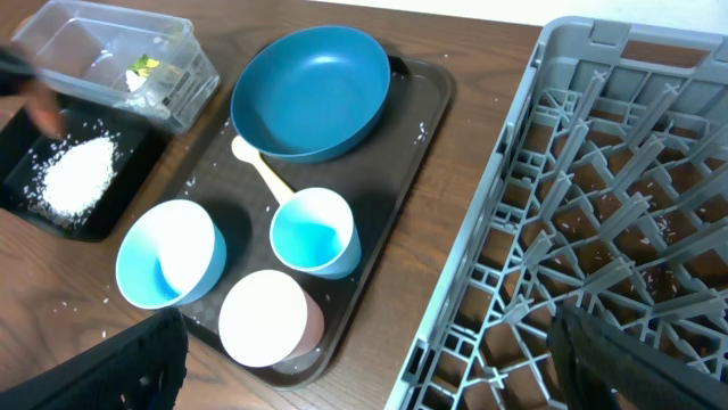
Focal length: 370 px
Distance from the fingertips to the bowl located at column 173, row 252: 42 centimeters.
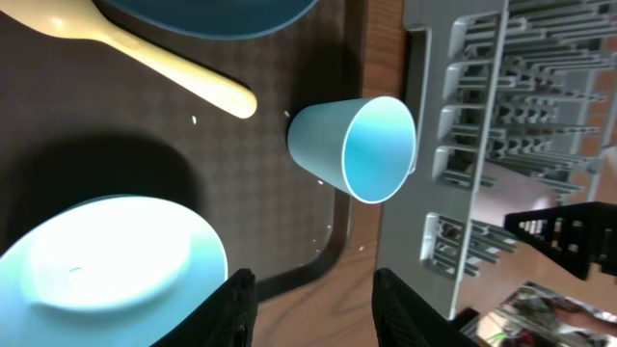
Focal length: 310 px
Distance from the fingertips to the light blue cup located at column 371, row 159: 18 centimeters.
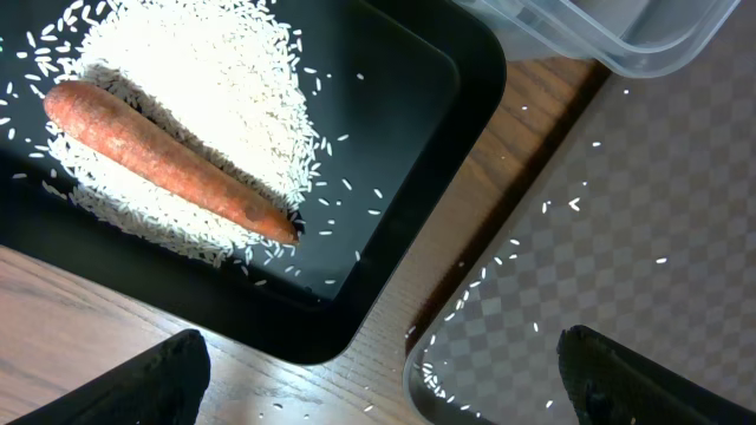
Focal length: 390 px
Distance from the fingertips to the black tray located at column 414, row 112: 14 centimeters.
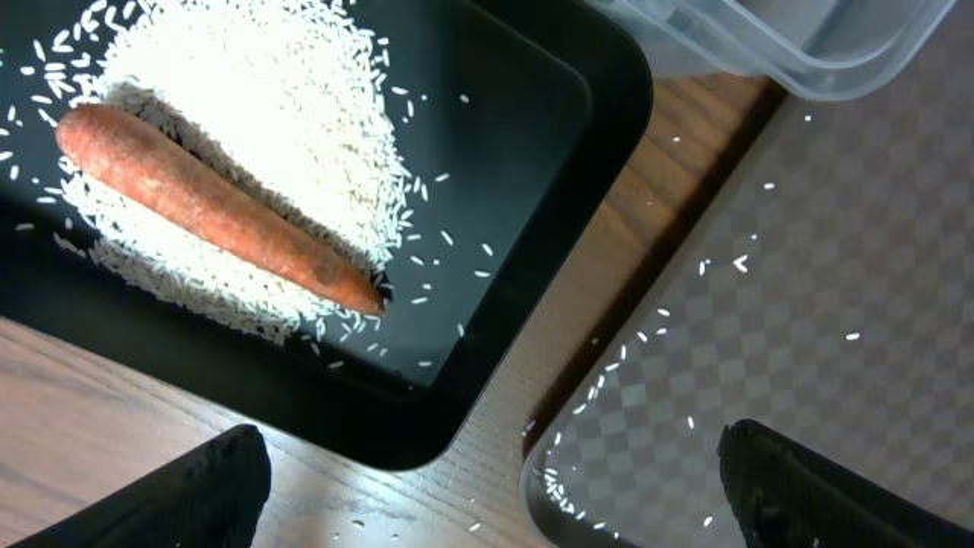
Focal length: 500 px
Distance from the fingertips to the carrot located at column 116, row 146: 17 centimeters.
